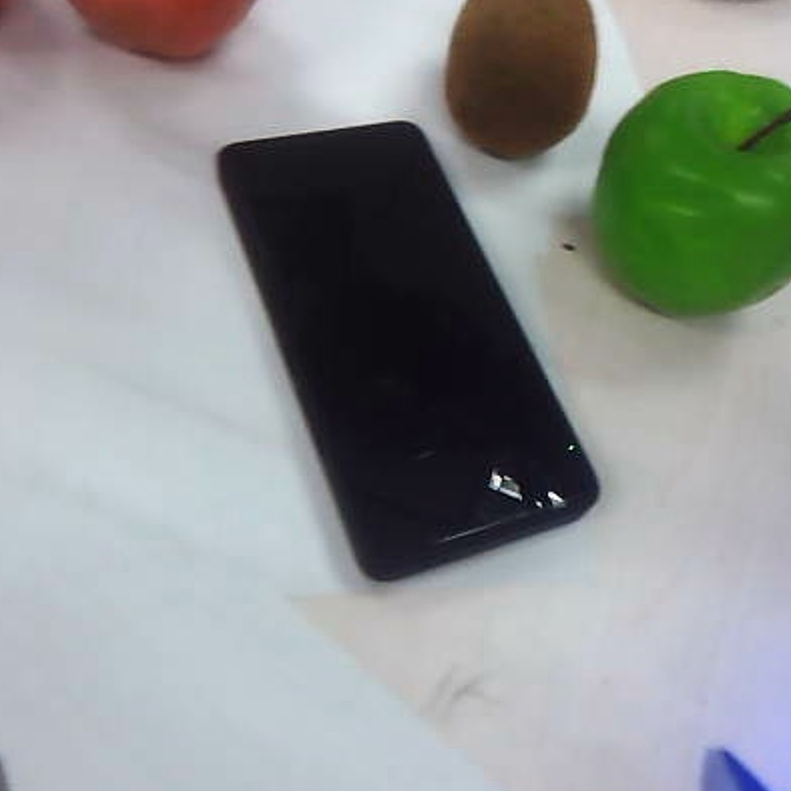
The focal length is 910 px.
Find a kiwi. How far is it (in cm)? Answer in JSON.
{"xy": [524, 39], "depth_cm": 32.5}
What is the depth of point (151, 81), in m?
0.346
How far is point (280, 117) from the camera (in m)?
0.350
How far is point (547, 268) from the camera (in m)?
0.341
